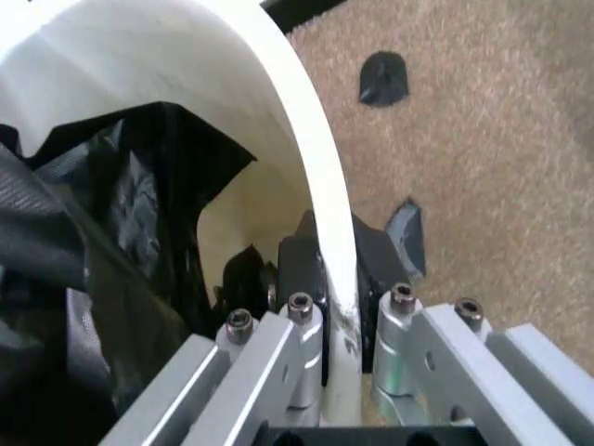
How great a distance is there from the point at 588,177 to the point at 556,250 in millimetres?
69

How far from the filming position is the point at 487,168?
13.41 inches

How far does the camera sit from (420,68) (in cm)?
38.6

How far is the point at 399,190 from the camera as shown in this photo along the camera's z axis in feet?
1.193

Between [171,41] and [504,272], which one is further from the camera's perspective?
[504,272]

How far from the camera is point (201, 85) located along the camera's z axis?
0.168 meters

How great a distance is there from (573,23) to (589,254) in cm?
20.3

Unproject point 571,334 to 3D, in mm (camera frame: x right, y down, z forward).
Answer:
(266, 80, 286)

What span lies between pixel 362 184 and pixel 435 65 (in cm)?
14.9

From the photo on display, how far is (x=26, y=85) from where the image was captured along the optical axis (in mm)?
165

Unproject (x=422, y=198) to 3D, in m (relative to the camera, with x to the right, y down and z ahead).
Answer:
(0.151, -0.023, 0.354)

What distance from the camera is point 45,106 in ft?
0.573

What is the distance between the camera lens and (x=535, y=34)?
0.354 metres

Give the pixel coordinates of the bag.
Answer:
(102, 251)

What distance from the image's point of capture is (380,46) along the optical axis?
0.408 m

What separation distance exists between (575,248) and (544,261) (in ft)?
0.098

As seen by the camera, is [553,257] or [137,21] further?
[553,257]

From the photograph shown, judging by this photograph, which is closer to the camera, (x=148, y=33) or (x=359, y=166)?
(x=148, y=33)
